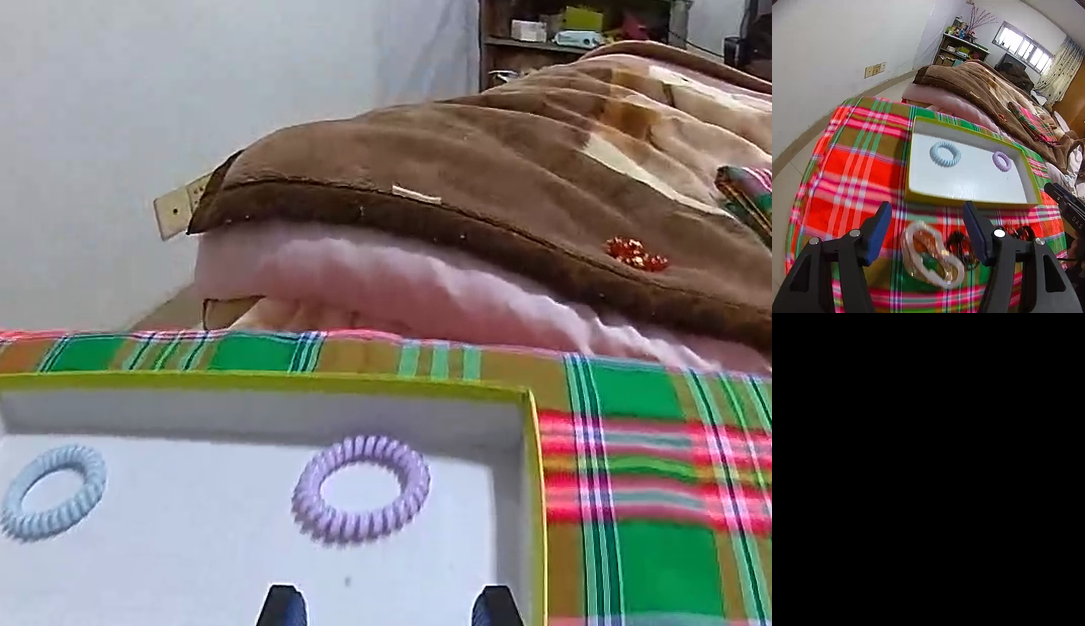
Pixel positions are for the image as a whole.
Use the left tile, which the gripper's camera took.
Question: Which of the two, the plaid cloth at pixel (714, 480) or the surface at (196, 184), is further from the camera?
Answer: surface at (196, 184)

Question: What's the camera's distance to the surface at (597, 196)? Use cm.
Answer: 55.4

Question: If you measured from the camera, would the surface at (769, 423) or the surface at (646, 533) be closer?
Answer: surface at (646, 533)

